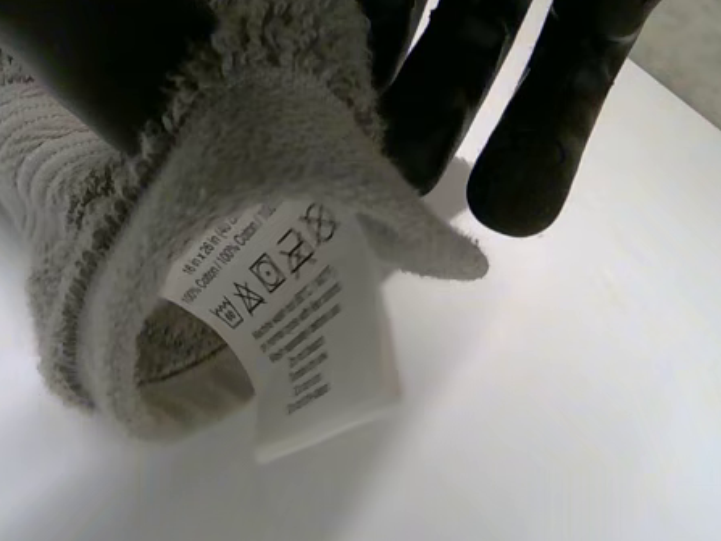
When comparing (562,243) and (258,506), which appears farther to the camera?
(562,243)

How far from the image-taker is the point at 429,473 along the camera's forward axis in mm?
307

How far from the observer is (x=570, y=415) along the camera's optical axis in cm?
35.5

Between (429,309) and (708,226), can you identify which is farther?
(708,226)

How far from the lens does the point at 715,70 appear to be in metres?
0.605

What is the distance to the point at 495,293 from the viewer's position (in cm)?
37.5

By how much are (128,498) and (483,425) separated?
17.4 cm

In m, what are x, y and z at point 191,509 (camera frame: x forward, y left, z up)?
(0.256, 0.068, -0.096)

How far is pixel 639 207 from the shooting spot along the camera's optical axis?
478 millimetres

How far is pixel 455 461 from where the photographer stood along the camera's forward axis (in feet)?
1.035

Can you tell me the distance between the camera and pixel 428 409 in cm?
32.3

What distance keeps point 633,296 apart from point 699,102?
12.15 inches

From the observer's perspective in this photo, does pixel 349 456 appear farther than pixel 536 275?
No

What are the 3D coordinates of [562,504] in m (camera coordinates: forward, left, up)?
(0.328, -0.099, -0.116)

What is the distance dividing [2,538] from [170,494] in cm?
6.2

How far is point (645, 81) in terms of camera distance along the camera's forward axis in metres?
0.598

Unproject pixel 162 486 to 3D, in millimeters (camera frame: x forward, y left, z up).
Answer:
(256, 80, -87)

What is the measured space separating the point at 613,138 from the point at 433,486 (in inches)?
13.51

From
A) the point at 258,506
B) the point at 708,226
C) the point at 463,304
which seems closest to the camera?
the point at 258,506

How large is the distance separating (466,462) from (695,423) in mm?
162

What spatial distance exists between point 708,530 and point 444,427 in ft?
0.526

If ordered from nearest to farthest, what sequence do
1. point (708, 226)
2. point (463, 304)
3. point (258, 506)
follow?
1. point (258, 506)
2. point (463, 304)
3. point (708, 226)

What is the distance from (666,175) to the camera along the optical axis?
1.706ft
